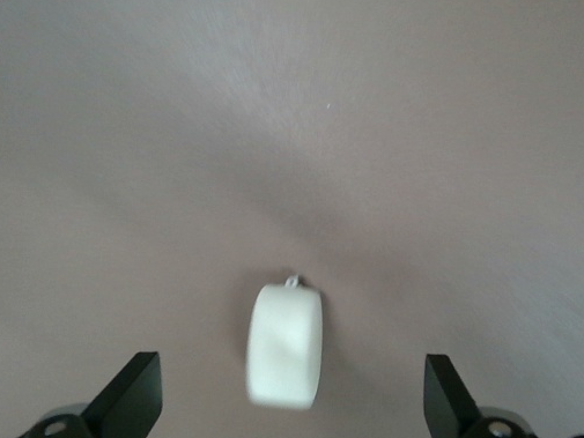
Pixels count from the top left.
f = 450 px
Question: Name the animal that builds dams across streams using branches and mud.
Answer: The beaver

Question: Depth estimate for point 557,207, please. Use cm. A rough figure will do. Write numbers in words.
Answer: Twenty-three centimetres

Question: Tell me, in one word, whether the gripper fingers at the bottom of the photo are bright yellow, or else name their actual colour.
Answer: Black

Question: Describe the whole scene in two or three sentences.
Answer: A single pale, off-white object with rounded corners and a small nub at its top rests on a plain, greyish-brown surface. Two dark gripper fingers reach in from the bottom left and bottom right corners. Soft shadows fall around the object, and the rest of the surface is mostly bare.

Question: Which one is less deep in the scene, point 230,13 or point 12,422?
Answer: Point 230,13

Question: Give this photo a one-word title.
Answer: Approach

Question: Between the point @ 286,344 and point 230,13, what's the distance? Use cm. A rough figure will do. Write numbers in words.
Answer: Eighteen centimetres

Question: How far into the scene is the point @ 286,344, counting from the camera? Use cm. A rough figure will do. Write numbers in words.
Answer: Twenty-three centimetres

